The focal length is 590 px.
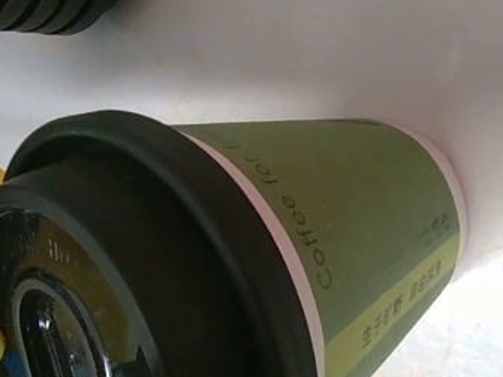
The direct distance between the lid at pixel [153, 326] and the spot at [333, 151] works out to 6.2 cm.
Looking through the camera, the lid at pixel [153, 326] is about 8.1 cm away.
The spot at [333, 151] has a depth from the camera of 12.8 cm.
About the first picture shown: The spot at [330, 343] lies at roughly 9.8 cm from the camera.
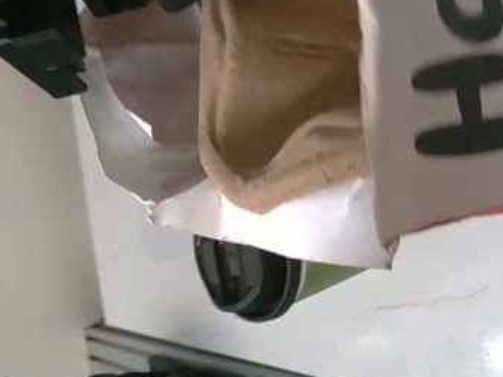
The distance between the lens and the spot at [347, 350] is 45.1 cm.
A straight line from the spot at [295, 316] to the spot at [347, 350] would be 6.2 cm long.
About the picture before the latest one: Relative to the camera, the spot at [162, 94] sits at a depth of 25.7 cm.
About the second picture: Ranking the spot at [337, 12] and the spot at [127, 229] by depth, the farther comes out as the spot at [127, 229].
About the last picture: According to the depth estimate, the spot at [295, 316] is 49.6 cm from the camera.
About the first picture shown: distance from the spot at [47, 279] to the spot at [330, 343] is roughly 5.1 cm
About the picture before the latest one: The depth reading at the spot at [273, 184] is 10.3 cm.
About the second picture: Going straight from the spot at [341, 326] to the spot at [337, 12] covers 32.7 cm.
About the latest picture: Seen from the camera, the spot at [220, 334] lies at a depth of 59.6 cm.
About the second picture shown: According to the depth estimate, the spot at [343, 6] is 17.2 cm from the camera.
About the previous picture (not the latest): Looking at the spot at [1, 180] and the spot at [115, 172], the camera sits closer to the spot at [115, 172].
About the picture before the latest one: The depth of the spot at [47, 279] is 10.5 cm.
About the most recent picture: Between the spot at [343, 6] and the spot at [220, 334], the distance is 47.3 cm.
